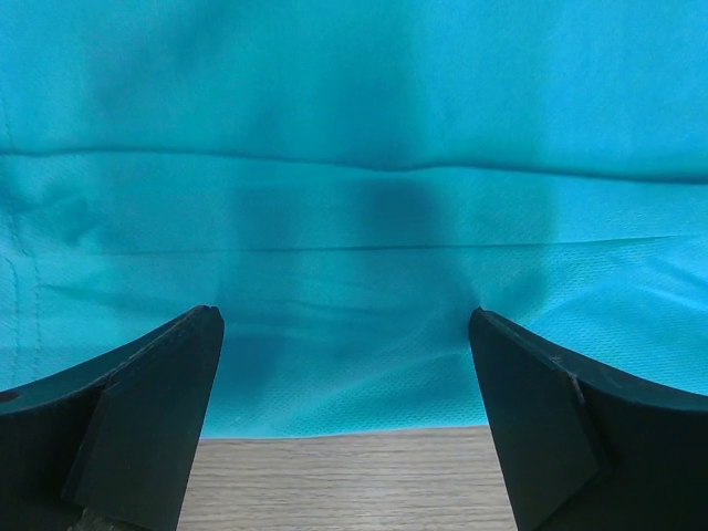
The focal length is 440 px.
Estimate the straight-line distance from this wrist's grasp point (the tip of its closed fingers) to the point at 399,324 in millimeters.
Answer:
21

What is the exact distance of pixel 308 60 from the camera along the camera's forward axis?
5.51 inches

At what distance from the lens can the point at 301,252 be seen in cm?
15.2

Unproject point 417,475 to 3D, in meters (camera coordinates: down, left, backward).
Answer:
(0.089, -0.027, -0.185)

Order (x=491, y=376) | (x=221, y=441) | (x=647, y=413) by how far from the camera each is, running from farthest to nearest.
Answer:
(x=221, y=441) > (x=491, y=376) > (x=647, y=413)

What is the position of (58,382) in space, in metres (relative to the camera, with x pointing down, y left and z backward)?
(0.022, 0.057, -0.083)

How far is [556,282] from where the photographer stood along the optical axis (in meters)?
0.15

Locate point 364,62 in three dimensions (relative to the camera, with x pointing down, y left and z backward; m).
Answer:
(-0.067, -0.003, -0.140)

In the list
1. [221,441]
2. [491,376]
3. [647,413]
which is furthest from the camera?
[221,441]

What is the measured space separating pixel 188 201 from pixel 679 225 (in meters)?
0.17

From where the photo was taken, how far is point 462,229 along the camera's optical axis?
0.15 metres

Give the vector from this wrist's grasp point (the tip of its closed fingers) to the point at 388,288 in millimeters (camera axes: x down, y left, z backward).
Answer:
(-11, -15, -5)

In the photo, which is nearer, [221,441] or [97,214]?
[97,214]

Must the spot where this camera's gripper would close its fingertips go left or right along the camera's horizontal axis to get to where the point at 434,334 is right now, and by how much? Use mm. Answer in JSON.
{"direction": "right", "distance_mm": 32}

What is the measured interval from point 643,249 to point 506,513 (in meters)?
0.13

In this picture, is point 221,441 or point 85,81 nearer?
point 85,81

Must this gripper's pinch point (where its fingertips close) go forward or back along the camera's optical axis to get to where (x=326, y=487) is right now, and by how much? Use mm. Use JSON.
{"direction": "forward", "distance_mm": 36}

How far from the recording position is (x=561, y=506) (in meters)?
0.09

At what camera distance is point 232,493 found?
18.5cm

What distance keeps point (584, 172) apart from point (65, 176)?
0.18 m

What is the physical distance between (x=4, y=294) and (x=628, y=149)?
223 millimetres

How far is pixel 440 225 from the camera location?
15.1 centimetres

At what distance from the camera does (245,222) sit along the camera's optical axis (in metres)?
0.15

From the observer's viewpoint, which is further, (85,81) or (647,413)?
(85,81)

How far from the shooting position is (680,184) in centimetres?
15.0

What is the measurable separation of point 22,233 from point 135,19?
0.08 m

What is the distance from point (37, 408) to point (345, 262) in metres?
0.10
